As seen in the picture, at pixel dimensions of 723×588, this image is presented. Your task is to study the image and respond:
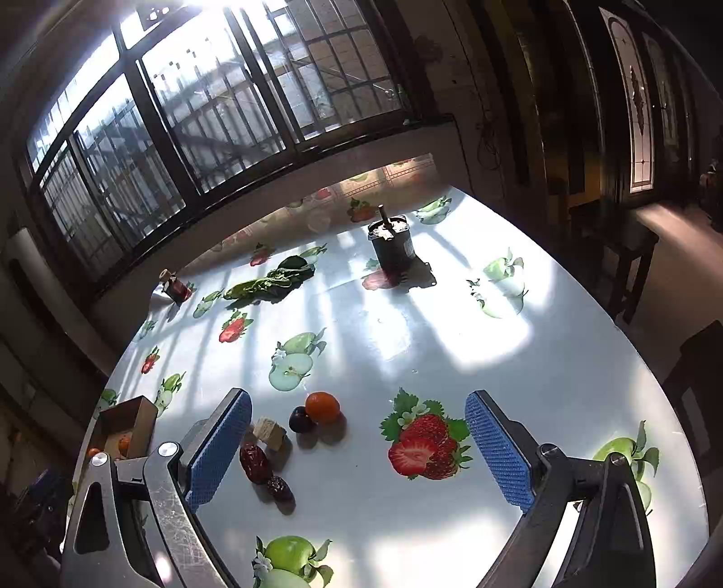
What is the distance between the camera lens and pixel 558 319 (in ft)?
0.69

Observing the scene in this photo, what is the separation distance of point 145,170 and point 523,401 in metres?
1.81

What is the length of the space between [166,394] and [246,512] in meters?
0.29

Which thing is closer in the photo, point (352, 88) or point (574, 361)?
point (574, 361)

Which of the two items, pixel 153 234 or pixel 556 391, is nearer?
pixel 556 391

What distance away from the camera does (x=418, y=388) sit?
0.24 meters

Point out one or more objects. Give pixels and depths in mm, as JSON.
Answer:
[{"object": "dark can", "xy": [391, 246], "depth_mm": 375}, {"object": "dark plum-like fruit", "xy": [301, 419], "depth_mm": 243}, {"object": "pale block", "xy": [269, 432], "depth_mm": 232}, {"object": "small orange", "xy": [321, 407], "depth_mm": 240}]

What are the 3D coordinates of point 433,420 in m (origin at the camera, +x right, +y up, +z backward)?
(0.064, -0.091, -0.216)

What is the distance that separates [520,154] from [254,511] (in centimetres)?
146.2

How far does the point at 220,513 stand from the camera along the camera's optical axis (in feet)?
0.66

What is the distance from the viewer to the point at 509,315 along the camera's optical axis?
0.848ft

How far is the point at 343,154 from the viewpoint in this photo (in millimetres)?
1086

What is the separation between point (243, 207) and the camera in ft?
3.88

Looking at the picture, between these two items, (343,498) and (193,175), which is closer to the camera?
(343,498)

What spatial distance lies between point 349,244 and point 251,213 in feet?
3.02

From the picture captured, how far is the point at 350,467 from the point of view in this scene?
209 mm

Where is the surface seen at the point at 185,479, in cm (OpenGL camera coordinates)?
(-4.8, -4.7, -5.6)

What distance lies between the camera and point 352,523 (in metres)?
0.17
